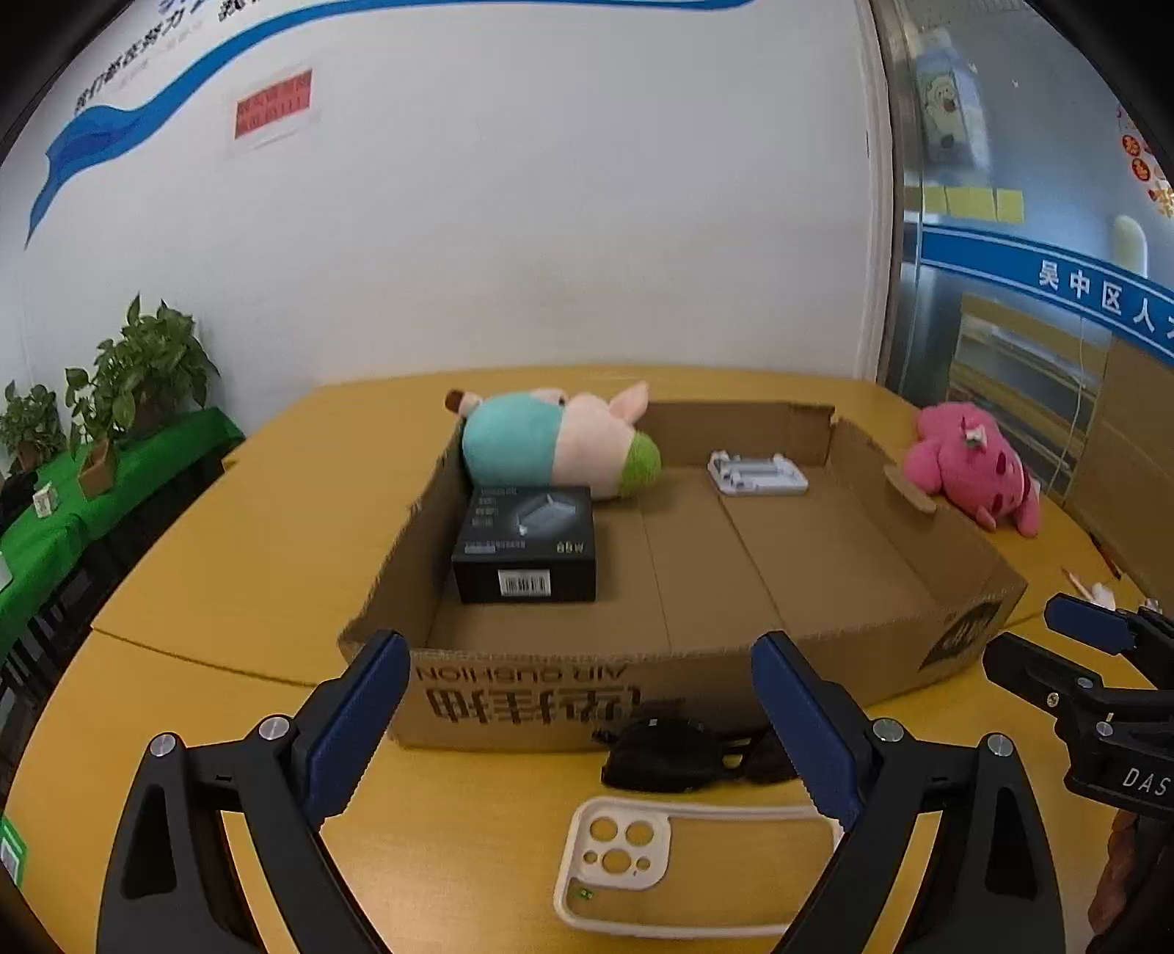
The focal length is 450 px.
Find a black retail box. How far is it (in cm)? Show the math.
Pixel: (527, 541)
Edges: (456, 544), (594, 544)
Size in the image = 594 - 456 = 138 px
Real size ≈ 9.8 cm
Distance = focal length * real size / size in the image = 450 * 9.8 / 138 = 32.0 cm
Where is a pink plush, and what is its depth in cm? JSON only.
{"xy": [963, 455], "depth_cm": 40.5}
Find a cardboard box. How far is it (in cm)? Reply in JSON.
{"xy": [890, 591], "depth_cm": 32.3}
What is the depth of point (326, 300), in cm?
81.1
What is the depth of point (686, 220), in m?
0.772
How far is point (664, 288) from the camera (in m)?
0.851
